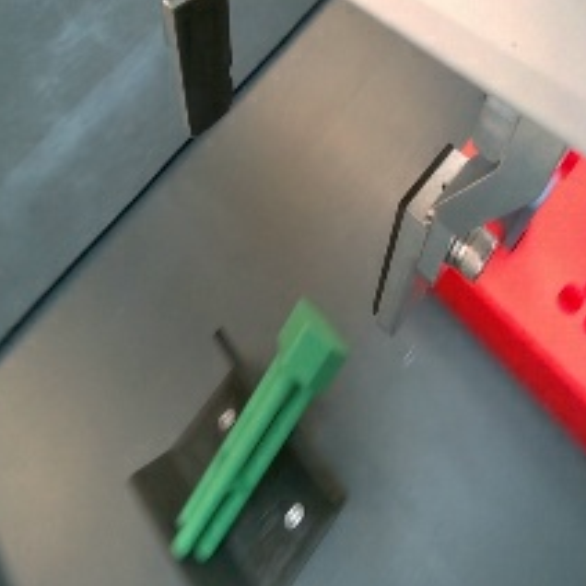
Guess how far pixel (261, 418) is from the lens.
Options: 27.0 cm | 14.5 cm | 7.8 cm
=> 27.0 cm
Is it the case that pixel (225, 404) is closer to the camera than pixel (399, 59)?
Options: Yes | No
=> Yes
Less than 25 cm between the lens and pixel (504, 250)?
Options: Yes | No
=> No
